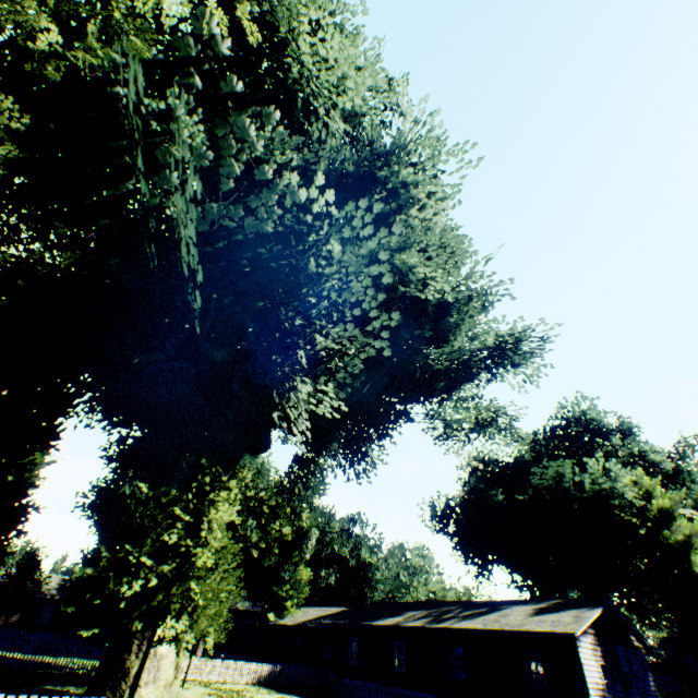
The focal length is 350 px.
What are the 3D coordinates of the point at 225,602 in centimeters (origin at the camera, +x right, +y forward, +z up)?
(-863, 2434, -1769)

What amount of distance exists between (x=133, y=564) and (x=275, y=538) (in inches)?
1495

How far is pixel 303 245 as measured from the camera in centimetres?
1520

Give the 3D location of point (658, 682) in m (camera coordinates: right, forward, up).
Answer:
(50.22, 56.69, -54.12)

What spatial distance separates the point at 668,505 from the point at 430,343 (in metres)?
20.5

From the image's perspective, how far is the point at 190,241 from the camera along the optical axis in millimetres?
9414

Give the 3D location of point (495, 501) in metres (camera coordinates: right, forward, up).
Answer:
(14.32, 34.06, -14.85)

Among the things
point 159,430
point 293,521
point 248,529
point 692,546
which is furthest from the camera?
point 293,521

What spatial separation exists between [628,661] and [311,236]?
102ft

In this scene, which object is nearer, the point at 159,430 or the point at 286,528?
the point at 159,430

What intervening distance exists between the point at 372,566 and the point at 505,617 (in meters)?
38.0

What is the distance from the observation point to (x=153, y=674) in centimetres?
1227

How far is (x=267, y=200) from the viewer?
1171 centimetres

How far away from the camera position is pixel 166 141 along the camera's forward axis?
34.9 ft

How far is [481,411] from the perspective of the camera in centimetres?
2811

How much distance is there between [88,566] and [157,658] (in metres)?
33.9

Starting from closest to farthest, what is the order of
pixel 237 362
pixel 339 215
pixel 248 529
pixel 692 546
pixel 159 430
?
1. pixel 339 215
2. pixel 237 362
3. pixel 159 430
4. pixel 692 546
5. pixel 248 529

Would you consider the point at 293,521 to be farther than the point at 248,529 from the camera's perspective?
Yes

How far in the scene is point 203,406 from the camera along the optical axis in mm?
25312

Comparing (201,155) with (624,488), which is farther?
(624,488)

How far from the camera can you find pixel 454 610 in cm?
2612

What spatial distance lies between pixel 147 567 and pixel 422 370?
20339mm

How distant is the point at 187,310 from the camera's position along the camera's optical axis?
47.2ft
